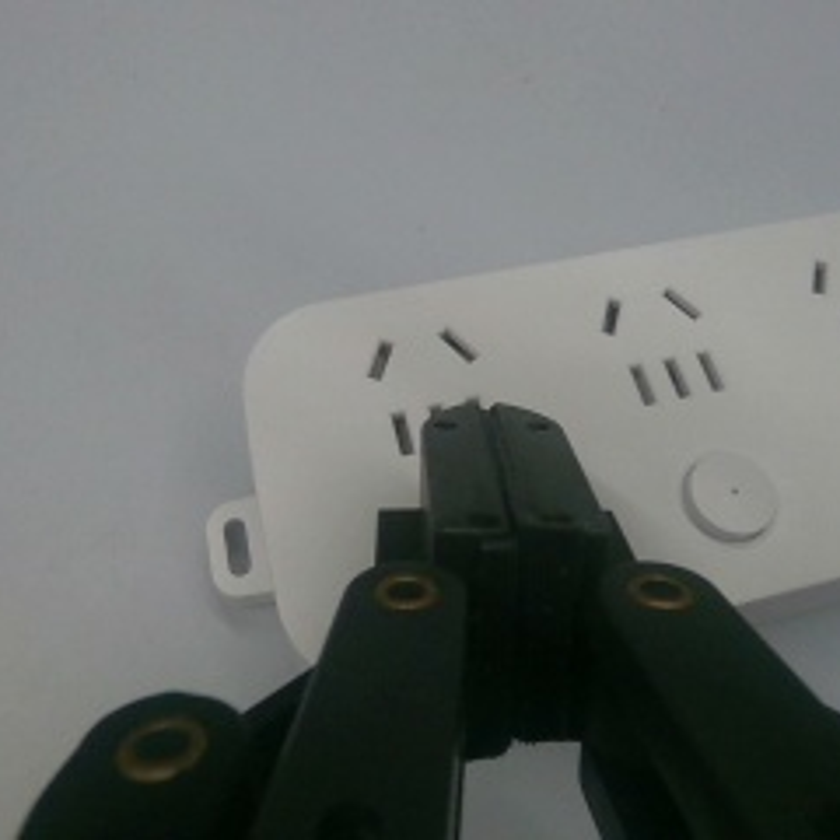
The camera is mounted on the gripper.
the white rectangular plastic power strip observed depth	5.1 inches
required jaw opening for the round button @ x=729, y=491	0.6 inches
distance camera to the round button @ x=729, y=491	4.7 inches
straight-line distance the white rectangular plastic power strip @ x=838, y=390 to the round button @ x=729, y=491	1.2 inches
